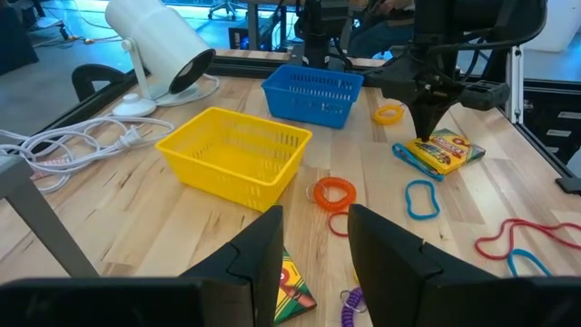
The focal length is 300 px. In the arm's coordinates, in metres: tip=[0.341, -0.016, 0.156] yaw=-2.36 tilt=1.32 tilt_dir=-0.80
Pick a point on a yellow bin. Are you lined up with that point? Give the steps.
Yellow bin: pixel (232, 153)
Where the gripper would land if it went straight down: below the picture
Gap right in the picture ≈ -0.091 m
Gap up in the picture ≈ 0.273 m
Picture right, in the arm's axes = (cos(yaw), sin(yaw)) = (cos(-2.36), sin(-2.36)) = (-0.710, -0.704)
Picture up, in the arm's axes = (-sin(yaw), cos(yaw)) = (0.704, -0.710)
Move = gap right × picture right + gap up × picture up = -0.091 × (-0.710, -0.704) + 0.273 × (0.704, -0.710) = (0.257, -0.130) m
New position = tip + move = (0.341, -0.016) + (0.257, -0.130) = (0.598, -0.146) m
Distance to move = √(0.257² + (-0.130)²) = 0.288 m
Lined up (within 0.02 m)? 0.288 ≥ 0.02, so no
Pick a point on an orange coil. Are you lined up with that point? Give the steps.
Orange coil: pixel (329, 182)
Where the gripper would land if it went straight down: below the picture
Gap right in the picture ≈ 0.041 m
Gap up in the picture ≈ 0.216 m
Picture right, in the arm's axes = (cos(yaw), sin(yaw)) = (cos(-2.36), sin(-2.36)) = (-0.710, -0.704)
Picture up, in the arm's axes = (-sin(yaw), cos(yaw)) = (0.704, -0.710)
Move = gap right × picture right + gap up × picture up = 0.041 × (-0.710, -0.704) + 0.216 × (0.704, -0.710) = (0.123, -0.182) m
New position = tip + move = (0.341, -0.016) + (0.123, -0.182) = (0.464, -0.198) m
Distance to move = √(0.123² + (-0.182)²) = 0.220 m
Lined up (within 0.02 m)? 0.220 ≥ 0.02, so no
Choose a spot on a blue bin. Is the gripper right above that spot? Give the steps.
Blue bin: pixel (295, 98)
Where the gripper would land if it went straight down: below the picture
Gap right in the picture ≈ -0.004 m
Gap up in the picture ≈ 0.366 m
Picture right, in the arm's axes = (cos(yaw), sin(yaw)) = (cos(-2.36), sin(-2.36)) = (-0.710, -0.704)
Picture up, in the arm's axes = (-sin(yaw), cos(yaw)) = (0.704, -0.710)
Move = gap right × picture right + gap up × picture up = -0.004 × (-0.710, -0.704) + 0.366 × (0.704, -0.710) = (0.261, -0.257) m
New position = tip + move = (0.341, -0.016) + (0.261, -0.257) = (0.602, -0.273) m
Distance to move = √(0.261² + (-0.257)²) = 0.366 m
Lined up (within 0.02 m)? 0.366 ≥ 0.02, so no
